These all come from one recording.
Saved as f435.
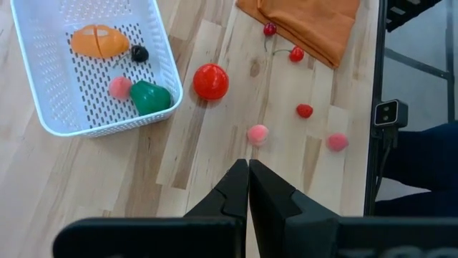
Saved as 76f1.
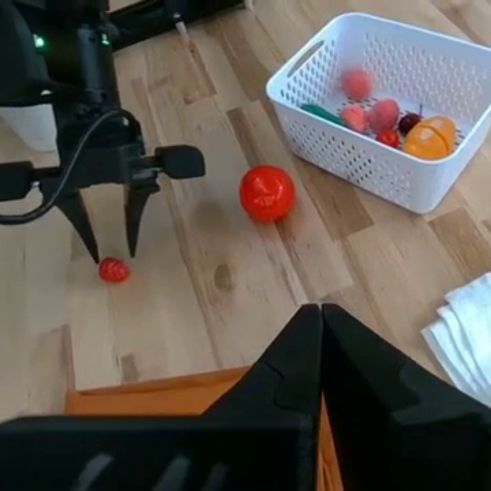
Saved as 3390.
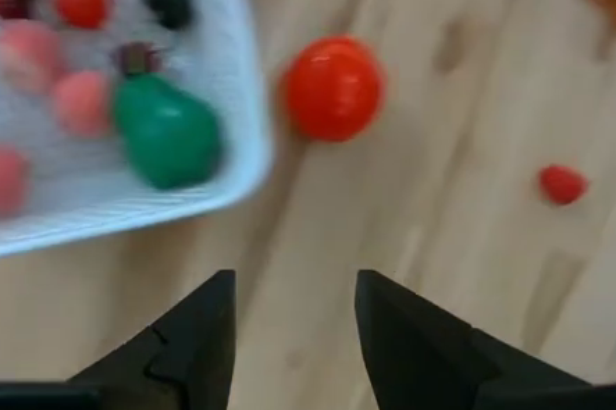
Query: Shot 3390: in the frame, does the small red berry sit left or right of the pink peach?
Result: Right.
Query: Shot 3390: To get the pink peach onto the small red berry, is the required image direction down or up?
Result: Down.
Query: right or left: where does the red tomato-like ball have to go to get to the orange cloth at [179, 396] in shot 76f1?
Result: Left.
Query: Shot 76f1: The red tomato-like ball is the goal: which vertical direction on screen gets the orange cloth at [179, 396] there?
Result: Up.
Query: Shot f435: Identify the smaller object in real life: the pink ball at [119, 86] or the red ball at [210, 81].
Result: The pink ball.
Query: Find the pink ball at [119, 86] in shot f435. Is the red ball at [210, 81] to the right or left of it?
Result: Right.
